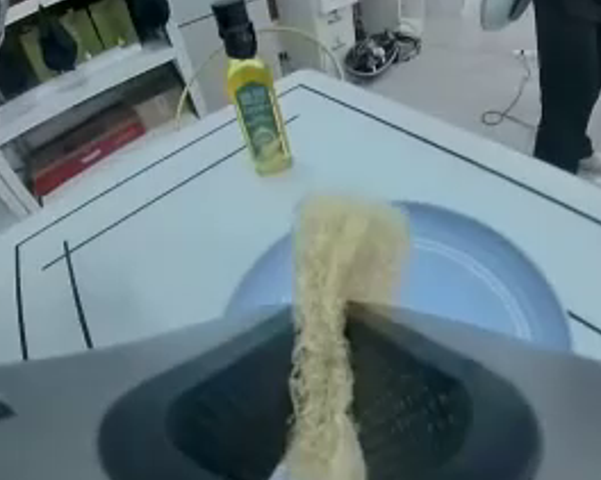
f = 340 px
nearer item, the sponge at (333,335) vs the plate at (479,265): sponge
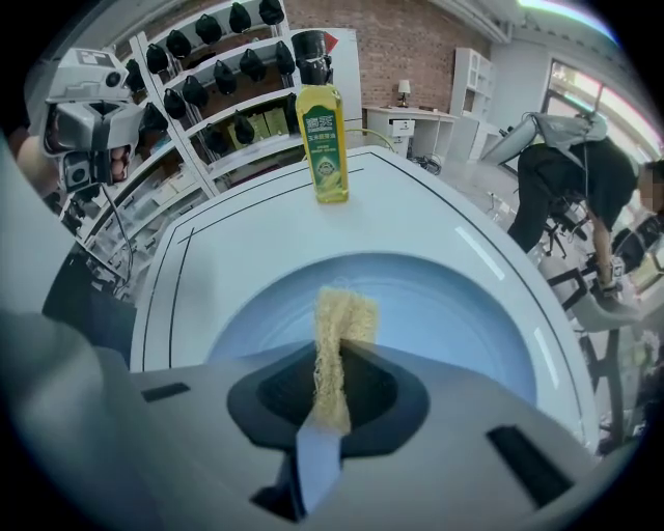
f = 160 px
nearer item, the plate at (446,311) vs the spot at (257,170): plate at (446,311)
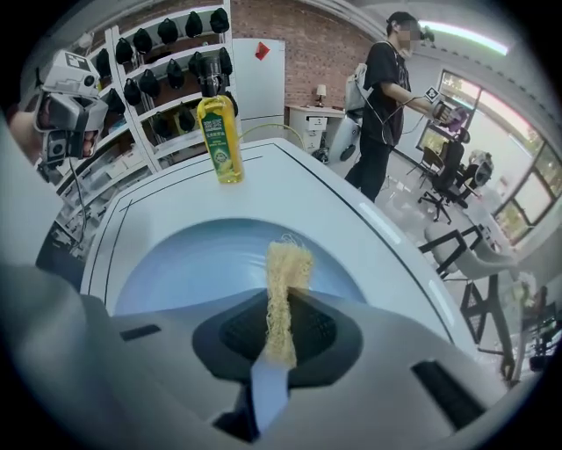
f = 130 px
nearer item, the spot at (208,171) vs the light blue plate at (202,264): light blue plate at (202,264)
